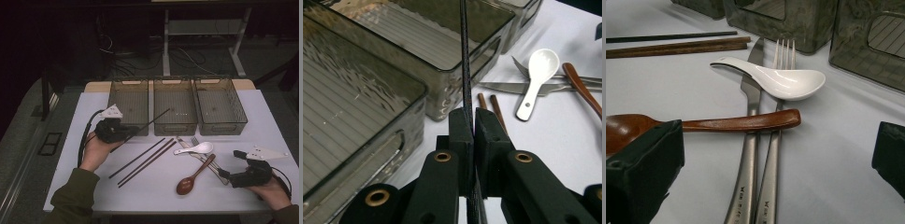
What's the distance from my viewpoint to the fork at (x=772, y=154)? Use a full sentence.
The fork at (x=772, y=154) appears at a camera distance of 5.6 inches.
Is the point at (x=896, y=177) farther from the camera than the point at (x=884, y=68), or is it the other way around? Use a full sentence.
Seen from the camera, of the point at (x=896, y=177) and the point at (x=884, y=68) the further one is the point at (x=884, y=68).
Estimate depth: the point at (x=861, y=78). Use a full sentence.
The image puts the point at (x=861, y=78) at a depth of 7.5 inches.
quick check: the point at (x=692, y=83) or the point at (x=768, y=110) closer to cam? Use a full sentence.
For the point at (x=692, y=83) versus the point at (x=768, y=110), closer to the camera is the point at (x=768, y=110).
